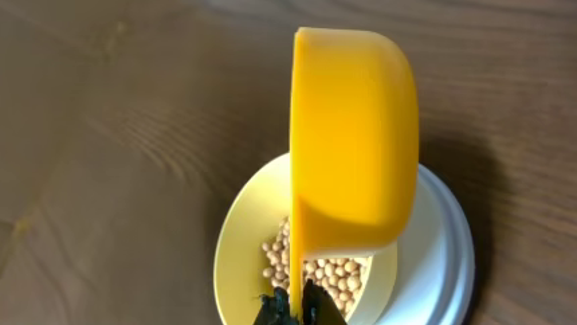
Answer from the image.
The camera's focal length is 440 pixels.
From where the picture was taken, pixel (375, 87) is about 10.1 centimetres away.
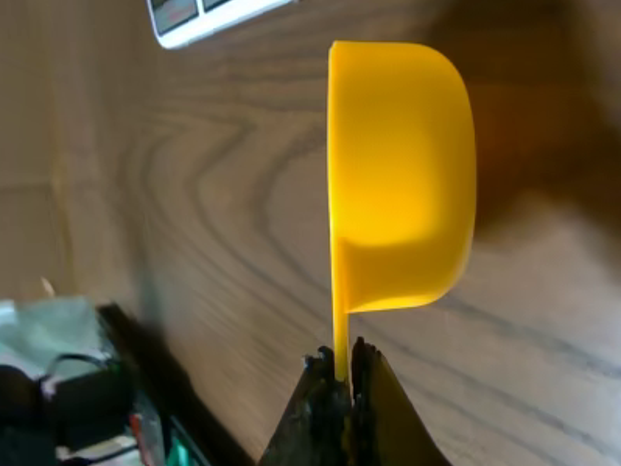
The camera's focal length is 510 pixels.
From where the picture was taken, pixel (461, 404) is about 15.3 centimetres away.
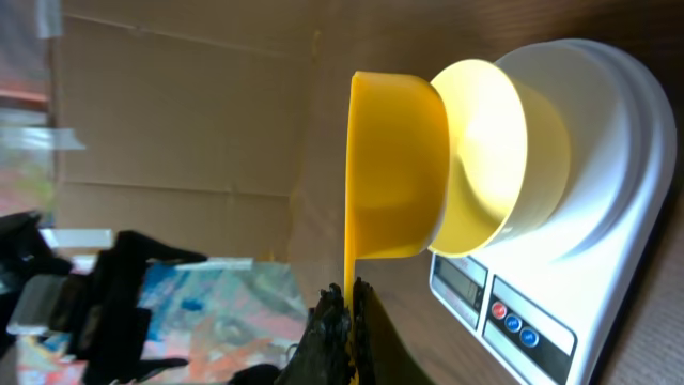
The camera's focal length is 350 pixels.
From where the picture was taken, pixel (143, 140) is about 87.5 centimetres away.
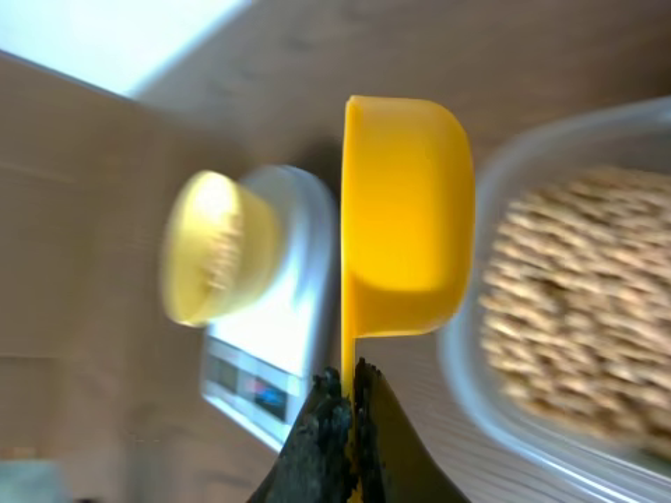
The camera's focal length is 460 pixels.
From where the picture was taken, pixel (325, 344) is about 34.0 centimetres away.
